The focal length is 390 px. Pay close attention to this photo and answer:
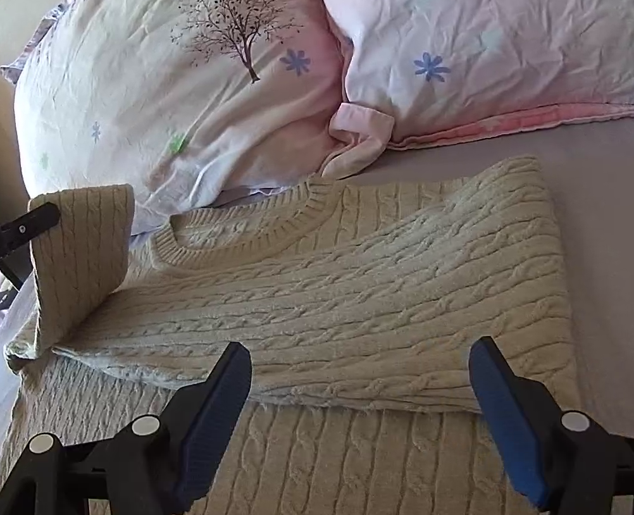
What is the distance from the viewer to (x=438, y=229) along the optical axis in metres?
0.20

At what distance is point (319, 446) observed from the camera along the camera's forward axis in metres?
0.16

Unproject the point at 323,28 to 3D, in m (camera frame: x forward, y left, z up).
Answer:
(0.308, -0.001, 0.205)

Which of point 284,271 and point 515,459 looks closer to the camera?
point 515,459

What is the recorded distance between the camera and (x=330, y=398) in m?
0.17

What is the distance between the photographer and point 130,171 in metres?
0.36

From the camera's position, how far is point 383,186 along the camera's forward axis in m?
0.27

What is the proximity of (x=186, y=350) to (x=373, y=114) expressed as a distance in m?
0.22

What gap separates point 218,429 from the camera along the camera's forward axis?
0.09 m

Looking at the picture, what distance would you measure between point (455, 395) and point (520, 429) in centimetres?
6.7

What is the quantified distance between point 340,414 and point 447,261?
0.09 metres

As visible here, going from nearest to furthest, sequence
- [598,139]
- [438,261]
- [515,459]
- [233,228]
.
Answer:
[515,459] < [438,261] < [598,139] < [233,228]

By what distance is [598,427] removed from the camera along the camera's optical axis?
2.46 inches

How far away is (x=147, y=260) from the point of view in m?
0.37

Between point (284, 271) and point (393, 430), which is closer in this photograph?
point (393, 430)

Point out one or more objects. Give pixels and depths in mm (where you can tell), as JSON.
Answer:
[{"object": "raised sleeve", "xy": [84, 259], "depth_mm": 284}, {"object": "cream cable-knit sweater", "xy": [337, 278]}]

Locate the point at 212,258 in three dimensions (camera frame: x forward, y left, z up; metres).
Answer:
(0.315, 0.087, -0.001)

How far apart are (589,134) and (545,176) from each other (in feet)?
0.21
